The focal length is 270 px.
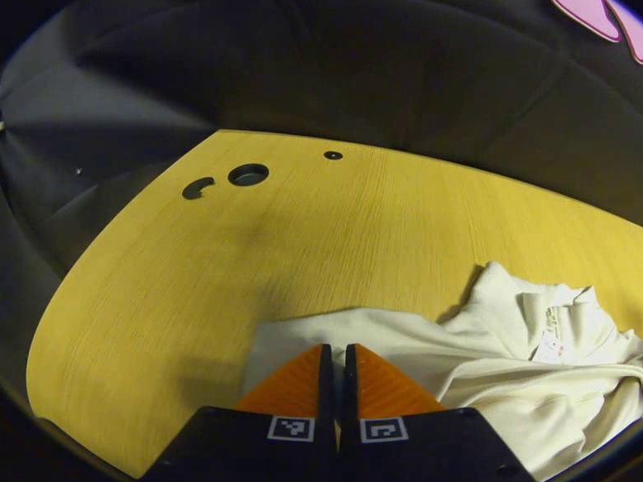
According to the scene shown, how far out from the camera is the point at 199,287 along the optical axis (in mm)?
210

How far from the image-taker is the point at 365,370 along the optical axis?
0.111 metres

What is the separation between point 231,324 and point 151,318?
0.247 feet

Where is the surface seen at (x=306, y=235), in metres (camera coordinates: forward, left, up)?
(0.257, 0.015, 0.006)

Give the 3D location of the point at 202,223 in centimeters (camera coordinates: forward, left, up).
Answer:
(26.7, 13.0, 2.0)

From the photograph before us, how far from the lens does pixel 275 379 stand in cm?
10.4

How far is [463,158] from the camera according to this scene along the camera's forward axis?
349mm

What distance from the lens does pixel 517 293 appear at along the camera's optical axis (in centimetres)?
20.0

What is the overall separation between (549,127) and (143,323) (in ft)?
1.728

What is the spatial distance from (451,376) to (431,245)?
5.84 inches

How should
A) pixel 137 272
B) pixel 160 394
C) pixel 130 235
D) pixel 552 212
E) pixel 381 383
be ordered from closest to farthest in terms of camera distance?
pixel 381 383, pixel 160 394, pixel 137 272, pixel 130 235, pixel 552 212

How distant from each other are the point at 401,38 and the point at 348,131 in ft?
0.614

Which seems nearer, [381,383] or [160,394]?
[381,383]

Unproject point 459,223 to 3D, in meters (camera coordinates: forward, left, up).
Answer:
(0.269, -0.155, 0.021)

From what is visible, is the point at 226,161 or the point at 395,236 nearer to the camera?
the point at 395,236

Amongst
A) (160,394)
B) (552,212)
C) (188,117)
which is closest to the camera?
(160,394)

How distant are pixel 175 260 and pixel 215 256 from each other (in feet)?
0.143

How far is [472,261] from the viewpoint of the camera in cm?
23.1

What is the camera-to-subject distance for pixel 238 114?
0.382 m

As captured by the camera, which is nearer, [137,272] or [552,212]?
[137,272]

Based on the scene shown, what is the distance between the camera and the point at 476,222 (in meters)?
0.271

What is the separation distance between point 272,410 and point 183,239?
0.223 m

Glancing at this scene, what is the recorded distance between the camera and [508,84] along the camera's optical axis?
20.2cm
